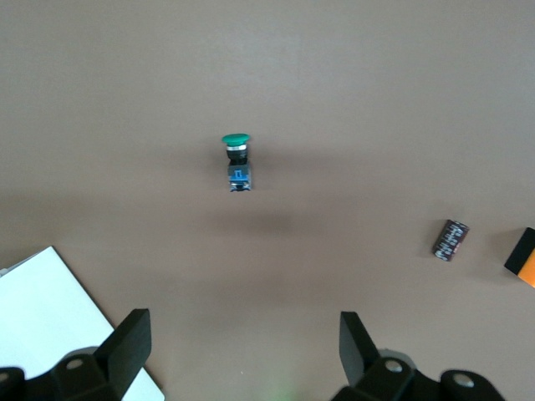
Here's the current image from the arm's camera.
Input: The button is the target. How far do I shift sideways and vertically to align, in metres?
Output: 0.030 left, then 0.110 up
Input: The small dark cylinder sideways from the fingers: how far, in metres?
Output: 0.298 right
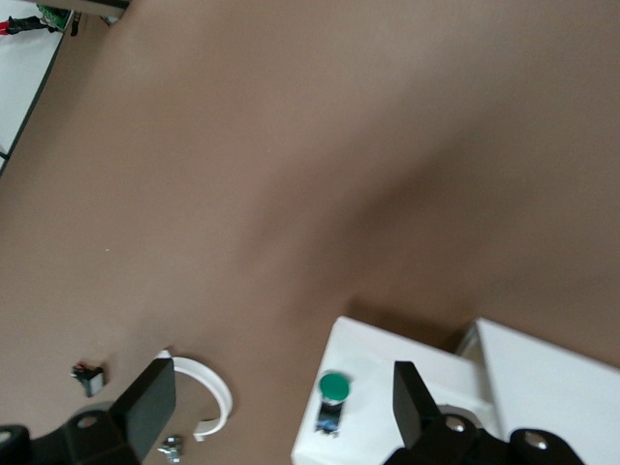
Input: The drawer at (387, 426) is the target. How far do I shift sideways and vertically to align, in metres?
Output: 0.122 right, then 0.256 down
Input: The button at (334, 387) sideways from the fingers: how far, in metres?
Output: 0.041 right
